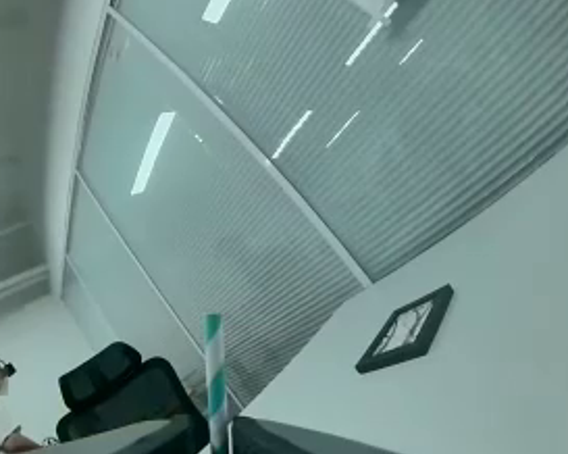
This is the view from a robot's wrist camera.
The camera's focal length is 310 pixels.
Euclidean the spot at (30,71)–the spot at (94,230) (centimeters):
133
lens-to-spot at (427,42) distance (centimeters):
72
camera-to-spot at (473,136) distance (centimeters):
73
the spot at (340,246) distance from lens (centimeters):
100
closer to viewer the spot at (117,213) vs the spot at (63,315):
spot at (117,213)
